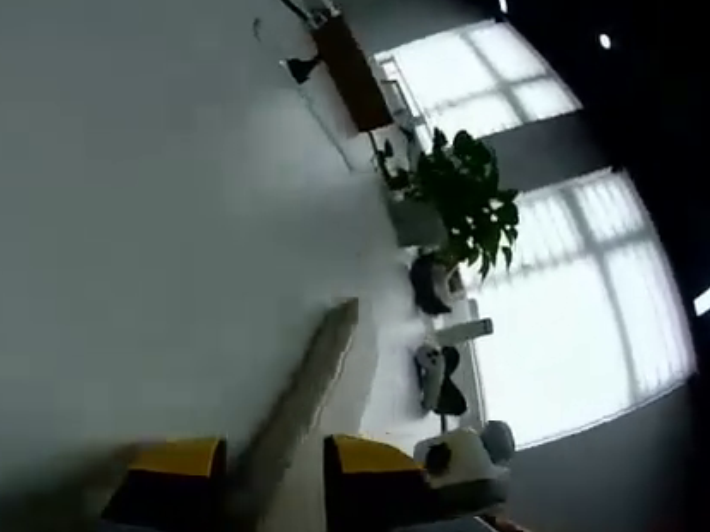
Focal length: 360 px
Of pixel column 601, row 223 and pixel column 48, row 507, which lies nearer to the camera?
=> pixel column 48, row 507
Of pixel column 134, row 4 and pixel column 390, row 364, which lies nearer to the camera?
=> pixel column 134, row 4
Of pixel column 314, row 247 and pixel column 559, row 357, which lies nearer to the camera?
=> pixel column 314, row 247
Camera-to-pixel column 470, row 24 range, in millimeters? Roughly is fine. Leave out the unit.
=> 3813
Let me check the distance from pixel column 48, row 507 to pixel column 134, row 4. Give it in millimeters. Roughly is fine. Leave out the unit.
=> 261
